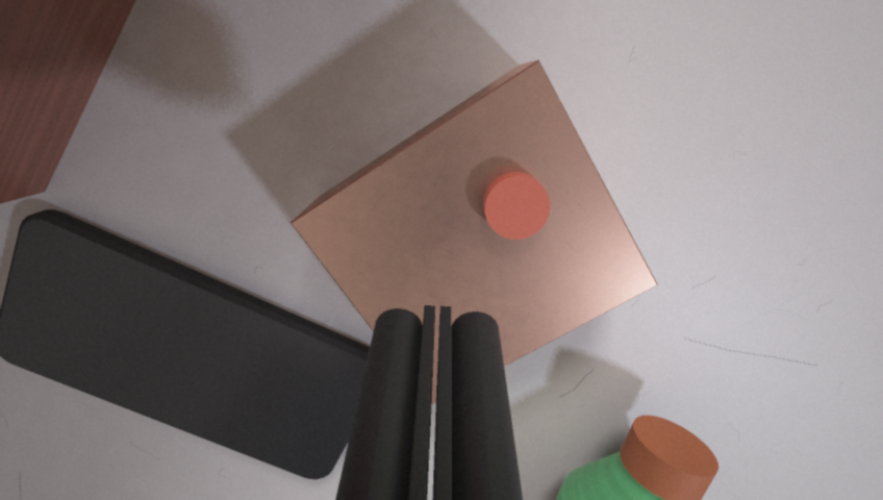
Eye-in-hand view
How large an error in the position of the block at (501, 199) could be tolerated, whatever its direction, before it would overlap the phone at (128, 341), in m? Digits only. 0.018
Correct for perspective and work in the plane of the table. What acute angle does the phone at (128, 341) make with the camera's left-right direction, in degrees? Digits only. 27
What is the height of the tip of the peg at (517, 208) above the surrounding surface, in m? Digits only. 0.006
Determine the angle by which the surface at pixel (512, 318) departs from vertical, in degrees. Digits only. 90
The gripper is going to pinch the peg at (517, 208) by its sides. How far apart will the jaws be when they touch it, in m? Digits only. 0.018
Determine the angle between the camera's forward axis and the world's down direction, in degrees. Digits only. 19
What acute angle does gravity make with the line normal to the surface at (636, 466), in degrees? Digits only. 66
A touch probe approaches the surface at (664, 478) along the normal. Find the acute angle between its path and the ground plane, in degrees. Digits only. 60
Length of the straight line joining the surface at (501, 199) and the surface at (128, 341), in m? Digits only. 0.154
